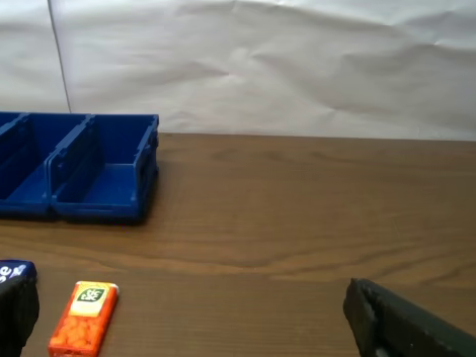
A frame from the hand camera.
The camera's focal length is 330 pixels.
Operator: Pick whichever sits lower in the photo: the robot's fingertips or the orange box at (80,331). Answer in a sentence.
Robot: In the photo, the orange box at (80,331) appears lower than the robot's fingertips.
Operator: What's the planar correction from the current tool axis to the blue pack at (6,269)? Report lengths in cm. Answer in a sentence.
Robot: In the gripper's own frame, pointing the fingers straight at the blue pack at (6,269) calls for a shift of 17.3 centimetres to the left and 14.0 centimetres down.
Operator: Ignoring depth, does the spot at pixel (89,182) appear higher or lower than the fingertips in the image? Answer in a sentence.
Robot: In the image, the spot at pixel (89,182) appears higher than the fingertips.
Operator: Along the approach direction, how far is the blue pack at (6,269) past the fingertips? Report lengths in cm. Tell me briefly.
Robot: 14.6 centimetres along the approach axis.
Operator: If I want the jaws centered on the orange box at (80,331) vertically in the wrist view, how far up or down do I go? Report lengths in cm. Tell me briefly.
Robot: Around 14.8 centimetres down, I think.
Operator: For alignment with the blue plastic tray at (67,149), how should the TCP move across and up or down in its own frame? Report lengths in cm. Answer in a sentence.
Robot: You'd move 15.0 centimetres to the left and 7.5 centimetres down.
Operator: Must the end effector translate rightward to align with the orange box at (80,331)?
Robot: No
